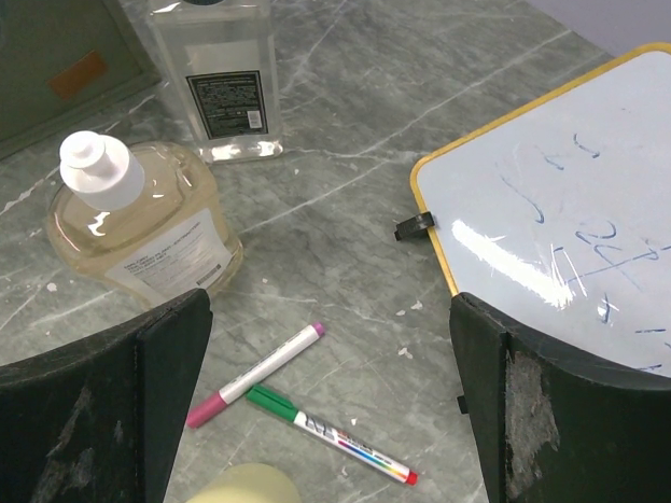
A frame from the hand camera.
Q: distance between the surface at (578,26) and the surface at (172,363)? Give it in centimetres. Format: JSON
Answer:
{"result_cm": 56.8}
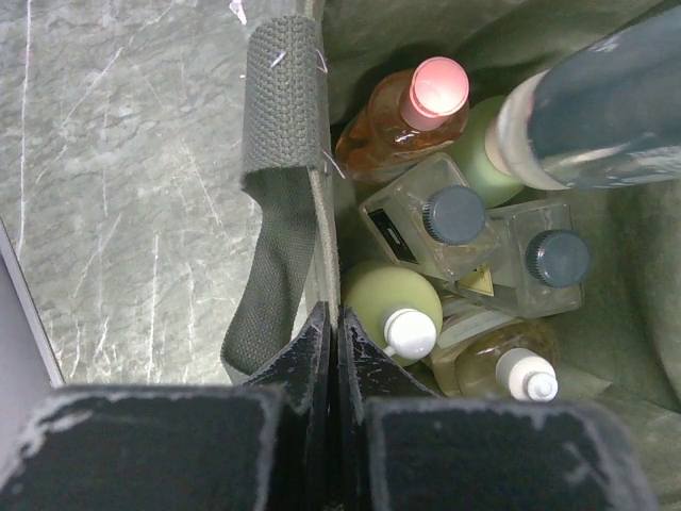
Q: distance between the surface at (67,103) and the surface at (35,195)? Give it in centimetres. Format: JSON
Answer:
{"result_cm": 9.2}
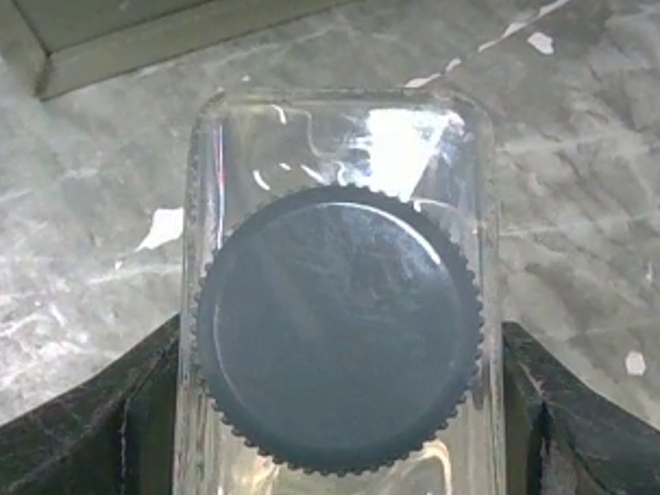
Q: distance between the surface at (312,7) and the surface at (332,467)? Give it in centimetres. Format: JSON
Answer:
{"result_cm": 21.7}
